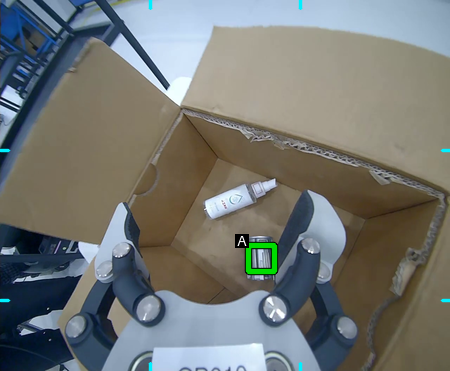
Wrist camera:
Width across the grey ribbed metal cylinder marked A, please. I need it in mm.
My estimate is 38 millimeters.
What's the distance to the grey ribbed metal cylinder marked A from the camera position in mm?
It's roughly 255 millimeters from the lens.
